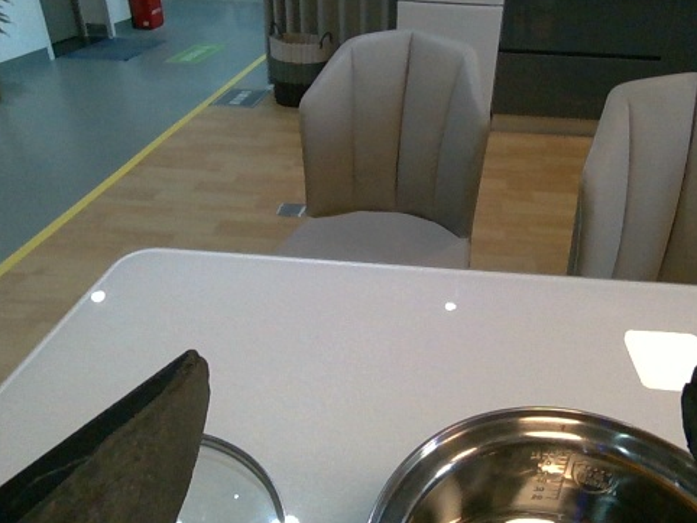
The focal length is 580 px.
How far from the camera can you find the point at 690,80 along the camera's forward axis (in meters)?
1.088

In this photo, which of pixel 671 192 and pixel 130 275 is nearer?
pixel 130 275

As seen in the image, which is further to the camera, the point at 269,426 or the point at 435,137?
the point at 435,137

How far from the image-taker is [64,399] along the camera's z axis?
1.990 feet

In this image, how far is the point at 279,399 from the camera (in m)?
0.598

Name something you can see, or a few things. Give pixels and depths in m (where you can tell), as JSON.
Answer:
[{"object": "glass lid", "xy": [227, 520]}, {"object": "pot", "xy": [553, 444], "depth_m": 0.361}]

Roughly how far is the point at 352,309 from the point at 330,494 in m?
0.277

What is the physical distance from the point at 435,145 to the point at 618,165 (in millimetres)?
491

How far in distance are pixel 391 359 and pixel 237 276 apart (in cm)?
27.1

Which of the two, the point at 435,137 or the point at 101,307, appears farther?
the point at 435,137

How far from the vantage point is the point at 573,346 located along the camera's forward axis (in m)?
0.658

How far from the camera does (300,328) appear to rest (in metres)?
0.703

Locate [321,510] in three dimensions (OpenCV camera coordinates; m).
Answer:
(-0.022, 0.206, 0.481)

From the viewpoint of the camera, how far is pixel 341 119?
57.89 inches

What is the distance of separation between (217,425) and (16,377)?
238mm

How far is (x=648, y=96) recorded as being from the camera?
108.7 centimetres

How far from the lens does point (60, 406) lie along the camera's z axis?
1.964 ft

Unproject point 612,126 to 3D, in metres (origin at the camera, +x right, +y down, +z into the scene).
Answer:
(0.515, -0.264, 1.086)
